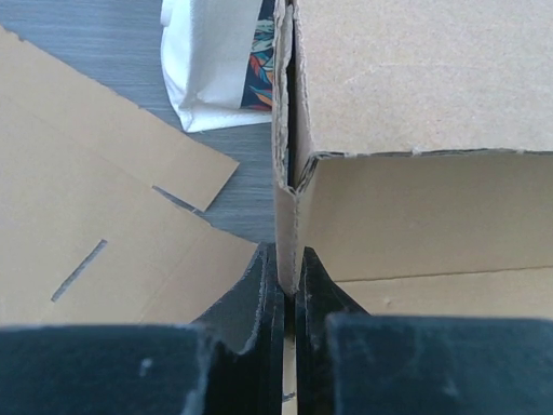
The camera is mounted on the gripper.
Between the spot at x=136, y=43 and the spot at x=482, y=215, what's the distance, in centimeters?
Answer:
Roughly 39.8cm in a straight line.
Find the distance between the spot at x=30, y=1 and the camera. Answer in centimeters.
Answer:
I'd say 46.2cm.
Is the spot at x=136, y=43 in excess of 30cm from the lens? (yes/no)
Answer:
Yes
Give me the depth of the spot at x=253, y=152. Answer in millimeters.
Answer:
The depth is 410mm.
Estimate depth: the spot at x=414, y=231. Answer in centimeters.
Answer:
The spot at x=414, y=231 sits about 20.3cm away.
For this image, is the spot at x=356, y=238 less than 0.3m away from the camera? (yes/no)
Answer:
Yes
